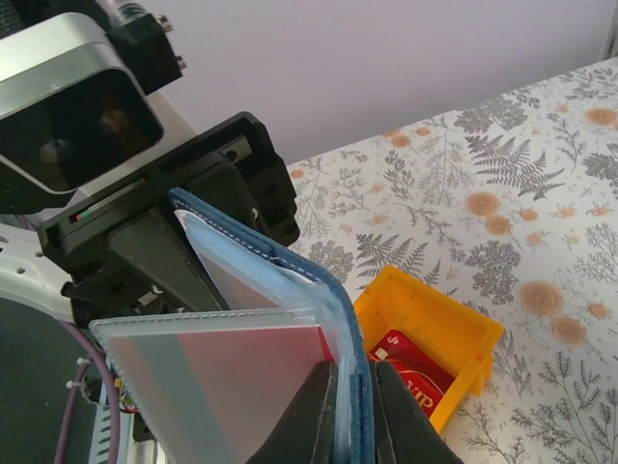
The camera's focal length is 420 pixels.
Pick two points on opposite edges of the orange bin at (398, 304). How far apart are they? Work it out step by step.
True span ≈ 13.0 cm
Edge pixels: (374, 279), (481, 391)
Apparent span = √((481 − 374)² + (391 − 279)²) = 155 px
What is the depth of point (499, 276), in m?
0.451
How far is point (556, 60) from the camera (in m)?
0.693
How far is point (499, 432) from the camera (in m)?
0.354
